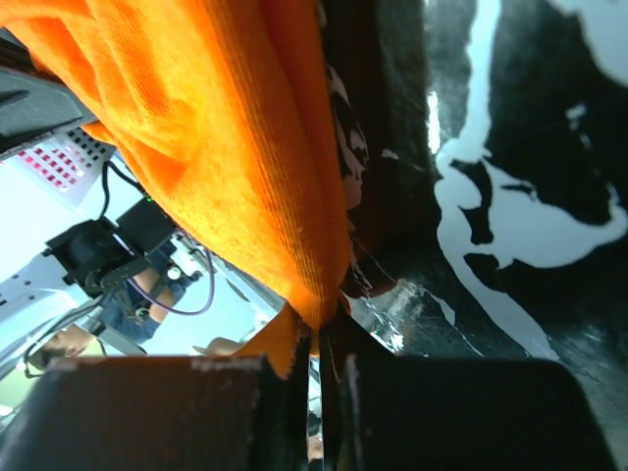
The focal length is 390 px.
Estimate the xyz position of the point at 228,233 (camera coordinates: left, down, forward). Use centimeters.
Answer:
(2.3, -0.2, 9.9)

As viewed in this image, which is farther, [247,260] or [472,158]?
[247,260]

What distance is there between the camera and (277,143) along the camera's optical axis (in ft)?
0.203

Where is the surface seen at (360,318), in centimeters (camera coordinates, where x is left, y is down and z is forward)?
(-1.8, 3.4, 16.5)

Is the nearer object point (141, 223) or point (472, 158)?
point (472, 158)

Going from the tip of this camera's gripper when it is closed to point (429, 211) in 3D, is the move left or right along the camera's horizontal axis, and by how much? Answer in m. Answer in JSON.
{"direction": "right", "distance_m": 0.020}

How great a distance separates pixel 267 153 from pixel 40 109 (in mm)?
205

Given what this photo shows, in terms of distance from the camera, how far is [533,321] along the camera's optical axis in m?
0.065

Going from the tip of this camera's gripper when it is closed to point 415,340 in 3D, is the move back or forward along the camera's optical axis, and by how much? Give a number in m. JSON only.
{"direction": "back", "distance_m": 0.022}

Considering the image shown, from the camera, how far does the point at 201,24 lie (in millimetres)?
52

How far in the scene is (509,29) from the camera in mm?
33

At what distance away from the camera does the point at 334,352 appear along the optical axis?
8.0 centimetres

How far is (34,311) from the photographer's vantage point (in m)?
0.425

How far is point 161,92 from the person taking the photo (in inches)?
3.27

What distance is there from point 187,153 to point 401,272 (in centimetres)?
6.2

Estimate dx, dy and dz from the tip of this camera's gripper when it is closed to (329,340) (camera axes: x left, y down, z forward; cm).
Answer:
(-0.4, 0.4, -6.1)

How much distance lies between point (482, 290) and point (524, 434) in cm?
4.3

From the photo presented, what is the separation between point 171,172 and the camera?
0.112 m

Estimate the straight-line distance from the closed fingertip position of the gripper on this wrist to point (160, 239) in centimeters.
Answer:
41.5

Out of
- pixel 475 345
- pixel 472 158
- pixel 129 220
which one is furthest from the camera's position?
pixel 129 220

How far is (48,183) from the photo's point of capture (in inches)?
18.76

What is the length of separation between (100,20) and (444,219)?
0.251 feet

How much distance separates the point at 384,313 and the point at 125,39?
0.349ft

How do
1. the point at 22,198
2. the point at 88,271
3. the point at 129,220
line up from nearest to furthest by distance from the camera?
the point at 88,271, the point at 129,220, the point at 22,198

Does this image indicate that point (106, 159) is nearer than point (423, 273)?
No

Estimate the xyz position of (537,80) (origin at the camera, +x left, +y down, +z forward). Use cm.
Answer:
(-2.0, -1.5, 3.5)

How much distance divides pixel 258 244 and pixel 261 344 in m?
0.022
